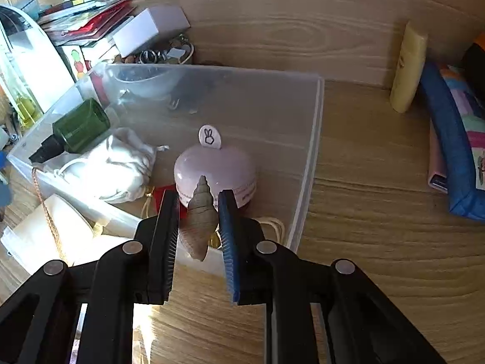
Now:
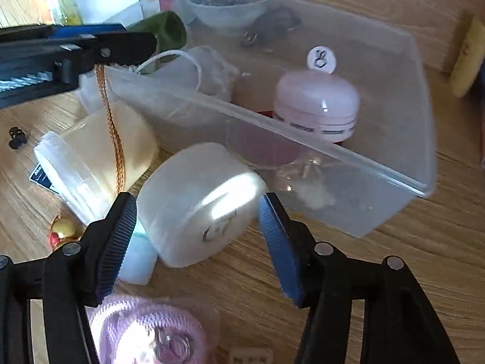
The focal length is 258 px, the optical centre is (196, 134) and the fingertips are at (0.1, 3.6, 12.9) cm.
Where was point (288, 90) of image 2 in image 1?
[183, 172]
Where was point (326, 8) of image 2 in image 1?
[233, 68]
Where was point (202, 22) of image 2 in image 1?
[132, 93]
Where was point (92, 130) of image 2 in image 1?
[37, 223]
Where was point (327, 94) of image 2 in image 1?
[215, 172]
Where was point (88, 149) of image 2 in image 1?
[36, 238]
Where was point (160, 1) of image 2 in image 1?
[92, 80]
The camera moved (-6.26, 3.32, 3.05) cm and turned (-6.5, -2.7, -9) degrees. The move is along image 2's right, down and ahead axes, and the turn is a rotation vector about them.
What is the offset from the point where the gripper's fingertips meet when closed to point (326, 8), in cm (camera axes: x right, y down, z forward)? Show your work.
Match in image 1: (233, 68)
Lens distortion: too large to triangulate
Depth ≈ 18.4 cm
Right of the camera ≈ 11.3 cm
Down from the camera ≈ -11.0 cm
From the fingertips = (right, down, depth) - fingertips = (11.3, -11.0, 18.4) - (0.1, 3.6, 12.9) = (11.2, -14.6, 5.5) cm
Between the fingers? no
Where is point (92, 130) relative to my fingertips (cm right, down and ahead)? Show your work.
Match in image 1: (37, 223)
Lens distortion: too large to triangulate
Depth ≈ 14.6 cm
Right of the camera ≈ -6.3 cm
Down from the camera ≈ -0.3 cm
From the fingertips = (right, down, depth) - fingertips = (-6.3, -0.3, 14.6) - (0.1, 3.6, 12.9) = (-6.4, -3.9, 1.7) cm
Between the fingers? no
